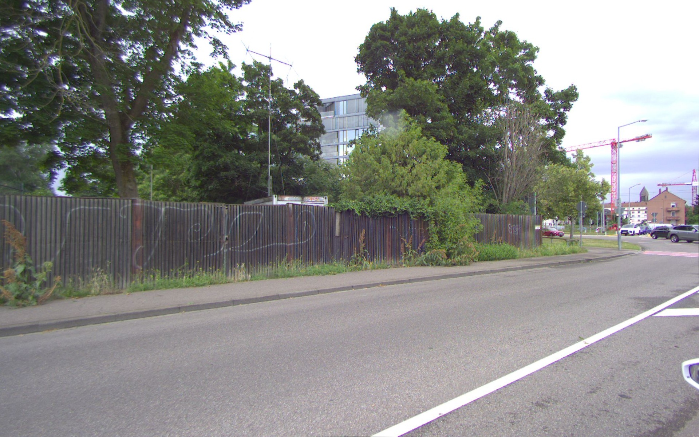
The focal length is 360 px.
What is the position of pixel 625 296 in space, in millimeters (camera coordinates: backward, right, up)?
(-7506, 5725, -1521)

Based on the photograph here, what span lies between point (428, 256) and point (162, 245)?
890 cm

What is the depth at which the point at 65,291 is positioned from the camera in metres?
7.46

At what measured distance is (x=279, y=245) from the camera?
10628 millimetres

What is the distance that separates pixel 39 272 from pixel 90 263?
0.98 m

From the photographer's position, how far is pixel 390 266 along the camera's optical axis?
39.2 ft

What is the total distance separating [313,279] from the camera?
946 cm

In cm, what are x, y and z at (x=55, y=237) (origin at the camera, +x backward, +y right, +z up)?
(-759, -627, -34)

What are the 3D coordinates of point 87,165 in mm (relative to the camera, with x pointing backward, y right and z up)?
(-18146, -13420, 2694)

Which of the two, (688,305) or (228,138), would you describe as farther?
(228,138)

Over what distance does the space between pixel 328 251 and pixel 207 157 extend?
19.5 metres

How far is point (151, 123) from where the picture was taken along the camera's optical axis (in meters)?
14.6

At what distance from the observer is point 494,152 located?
19952 millimetres

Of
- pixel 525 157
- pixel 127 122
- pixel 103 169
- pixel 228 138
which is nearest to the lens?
pixel 127 122

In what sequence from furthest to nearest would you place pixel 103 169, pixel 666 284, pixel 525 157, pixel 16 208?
pixel 525 157 → pixel 103 169 → pixel 666 284 → pixel 16 208

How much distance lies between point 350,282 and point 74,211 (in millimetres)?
6340

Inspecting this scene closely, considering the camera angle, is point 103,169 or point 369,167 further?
point 103,169

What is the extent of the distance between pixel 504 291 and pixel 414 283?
212 centimetres

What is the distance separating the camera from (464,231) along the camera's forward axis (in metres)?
14.1

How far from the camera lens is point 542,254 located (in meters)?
17.0

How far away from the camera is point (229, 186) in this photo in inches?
1237

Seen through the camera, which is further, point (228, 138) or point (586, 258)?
point (228, 138)

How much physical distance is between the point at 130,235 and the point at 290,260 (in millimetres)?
4148
